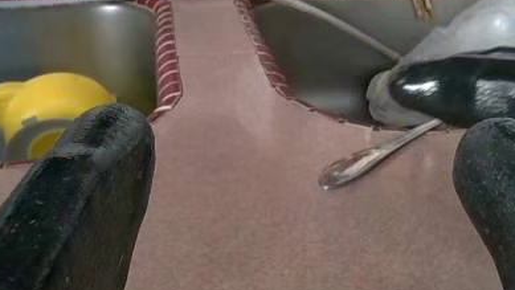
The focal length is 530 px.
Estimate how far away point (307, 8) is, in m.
0.588
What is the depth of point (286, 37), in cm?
60.6
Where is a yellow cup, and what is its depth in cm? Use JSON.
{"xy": [33, 110], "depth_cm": 47.3}
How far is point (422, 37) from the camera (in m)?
0.661
